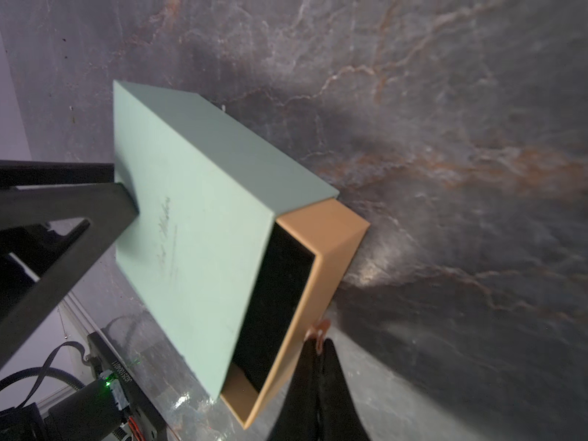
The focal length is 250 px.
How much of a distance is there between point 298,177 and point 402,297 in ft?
0.171

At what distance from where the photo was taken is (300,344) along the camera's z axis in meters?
0.090

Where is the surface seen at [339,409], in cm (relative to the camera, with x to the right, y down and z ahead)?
(1.2, 4.5, 6.4)

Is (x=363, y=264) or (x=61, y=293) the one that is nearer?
(x=363, y=264)

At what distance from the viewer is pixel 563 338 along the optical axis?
2.26 inches

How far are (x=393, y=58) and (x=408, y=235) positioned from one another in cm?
4.8

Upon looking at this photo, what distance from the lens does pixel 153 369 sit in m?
0.264

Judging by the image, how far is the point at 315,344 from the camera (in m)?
0.088

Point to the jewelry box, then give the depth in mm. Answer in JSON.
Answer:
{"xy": [190, 214], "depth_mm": 88}

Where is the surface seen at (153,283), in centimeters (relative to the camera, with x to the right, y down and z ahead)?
(-6.3, 2.6, 11.9)

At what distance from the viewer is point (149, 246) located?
11.3cm

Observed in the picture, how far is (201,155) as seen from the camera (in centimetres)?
7.8

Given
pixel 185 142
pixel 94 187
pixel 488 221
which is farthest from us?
pixel 94 187

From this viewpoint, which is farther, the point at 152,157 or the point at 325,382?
the point at 152,157

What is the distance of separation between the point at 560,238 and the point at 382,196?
0.144 ft

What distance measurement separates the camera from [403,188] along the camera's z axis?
0.073 meters

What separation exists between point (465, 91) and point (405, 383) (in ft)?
0.300

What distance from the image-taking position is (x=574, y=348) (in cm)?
5.7
